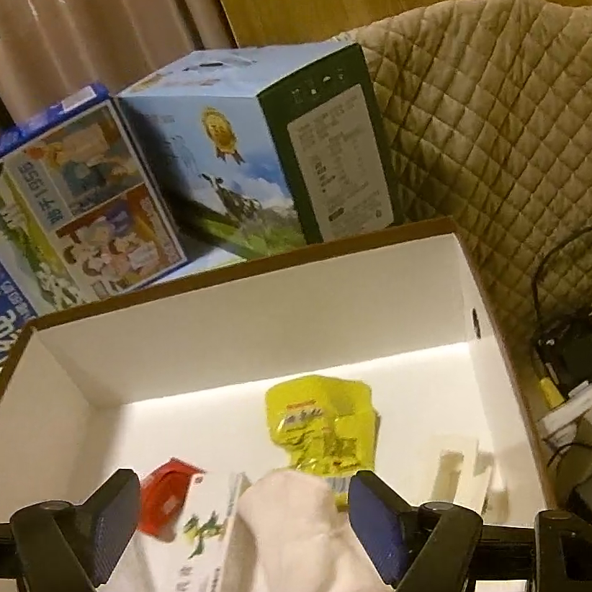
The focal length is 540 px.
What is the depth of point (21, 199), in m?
0.512
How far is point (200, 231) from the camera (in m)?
0.635
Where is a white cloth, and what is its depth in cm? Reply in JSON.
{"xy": [319, 573], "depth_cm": 26.8}
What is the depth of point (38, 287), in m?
0.576
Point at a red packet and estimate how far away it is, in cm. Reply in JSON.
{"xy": [163, 492], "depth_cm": 37.8}
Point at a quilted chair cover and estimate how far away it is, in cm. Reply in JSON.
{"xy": [511, 102], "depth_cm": 51.1}
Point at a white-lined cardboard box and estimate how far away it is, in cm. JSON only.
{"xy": [391, 310], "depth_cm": 38.4}
